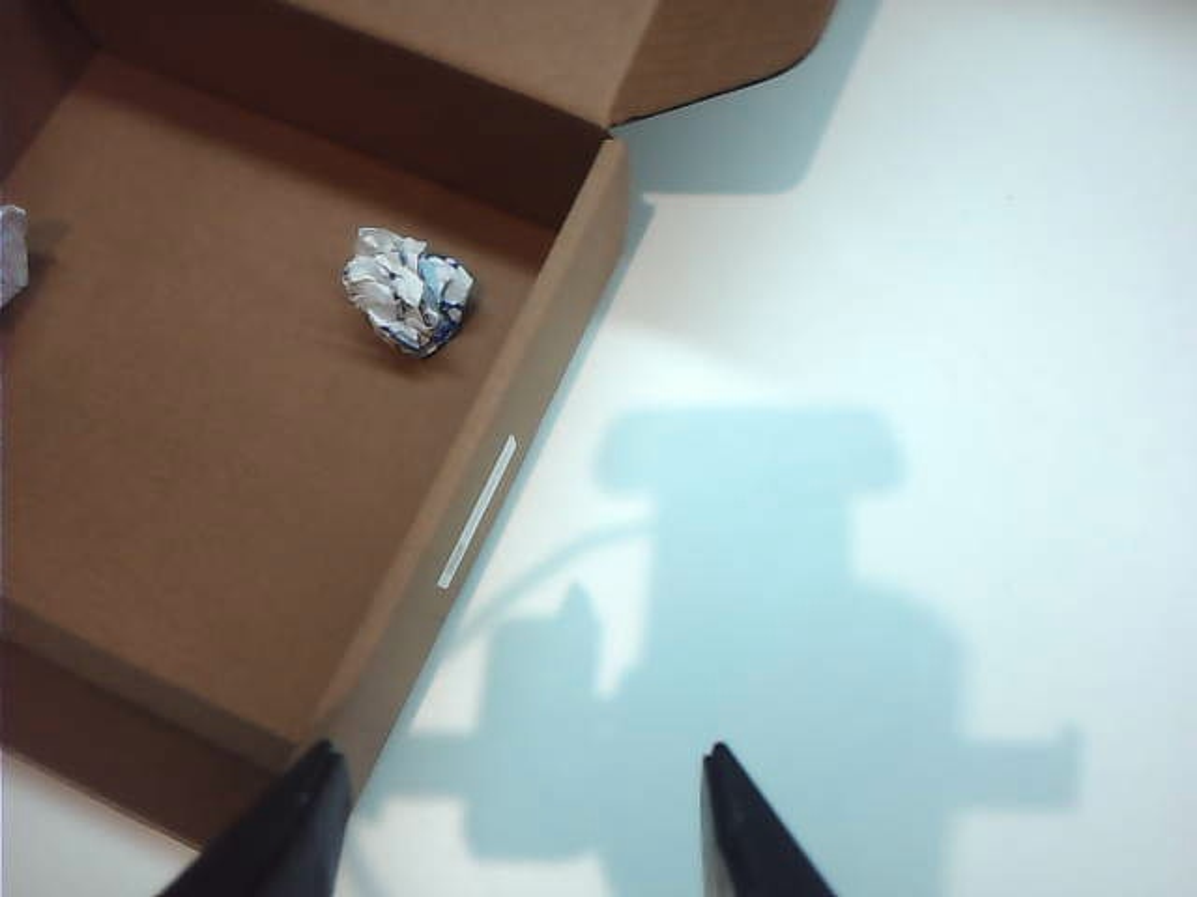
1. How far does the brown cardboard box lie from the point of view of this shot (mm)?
approximately 254 millimetres
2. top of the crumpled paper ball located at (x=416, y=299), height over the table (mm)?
approximately 30 millimetres
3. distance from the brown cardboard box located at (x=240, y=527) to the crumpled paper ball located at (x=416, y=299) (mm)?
approximately 87 millimetres
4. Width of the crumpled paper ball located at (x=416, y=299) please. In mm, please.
approximately 36 millimetres
